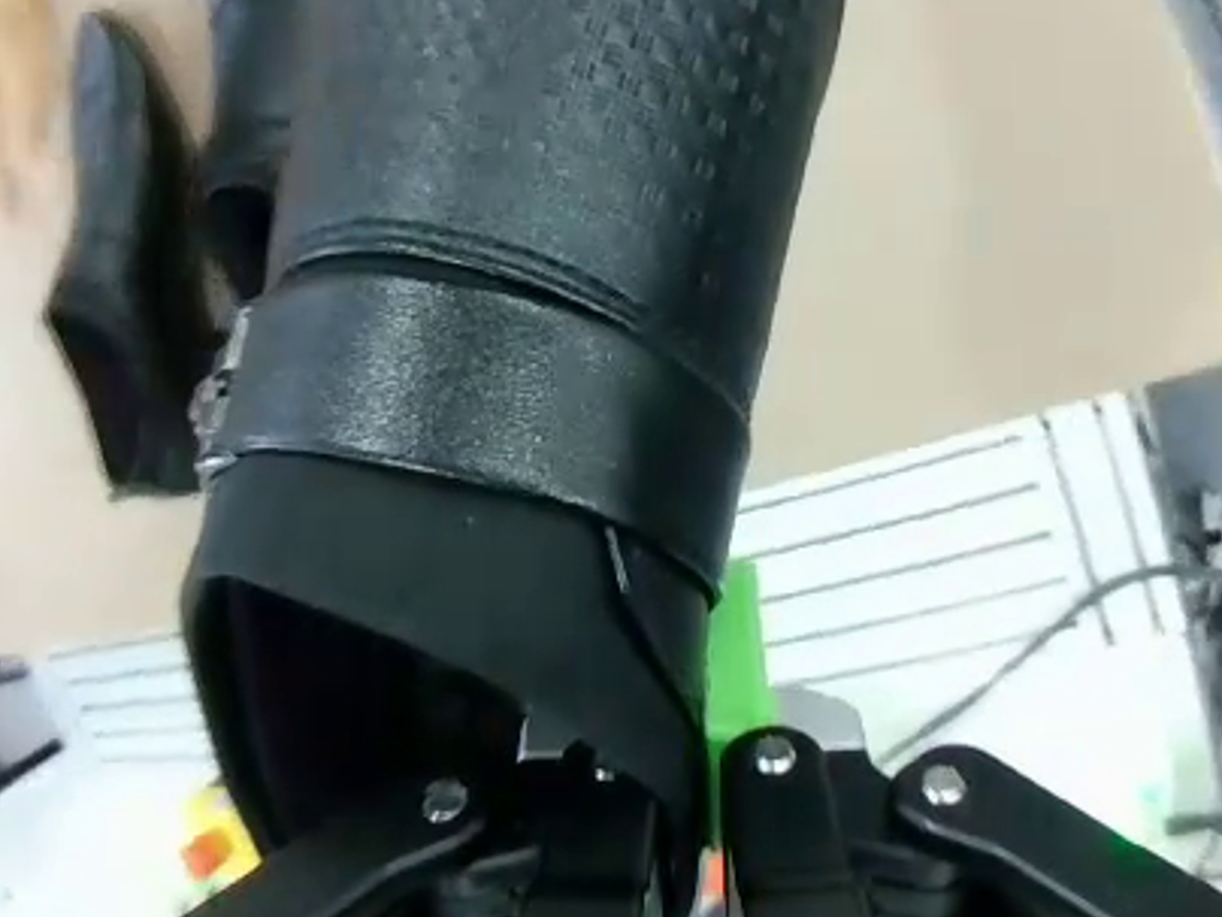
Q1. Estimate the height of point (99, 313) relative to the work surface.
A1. 92 millimetres.

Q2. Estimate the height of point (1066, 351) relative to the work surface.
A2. 0 millimetres.

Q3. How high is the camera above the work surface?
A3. 453 millimetres.

